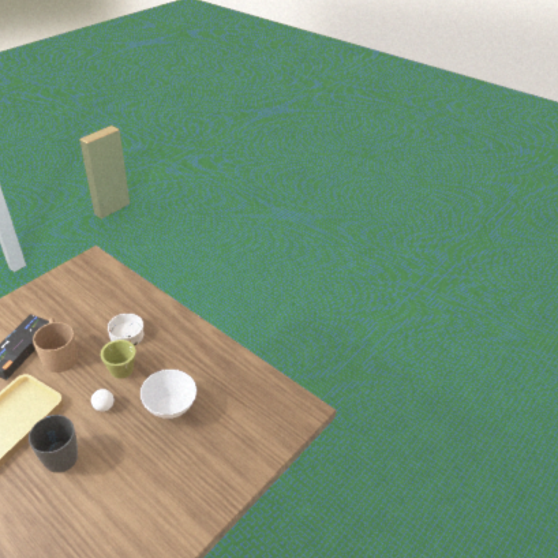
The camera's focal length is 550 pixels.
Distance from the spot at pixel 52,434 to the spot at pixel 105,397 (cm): 11.8 centimeters
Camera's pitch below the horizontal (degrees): 41 deg
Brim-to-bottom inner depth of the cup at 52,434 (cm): 7.2 centimeters
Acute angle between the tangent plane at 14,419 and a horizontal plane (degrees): 0 deg
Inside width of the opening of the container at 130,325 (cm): 7.5 centimeters
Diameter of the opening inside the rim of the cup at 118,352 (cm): 6.2 centimeters
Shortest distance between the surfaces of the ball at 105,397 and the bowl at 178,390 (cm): 6.3 centimeters
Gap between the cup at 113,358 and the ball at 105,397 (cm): 4.6 centimeters
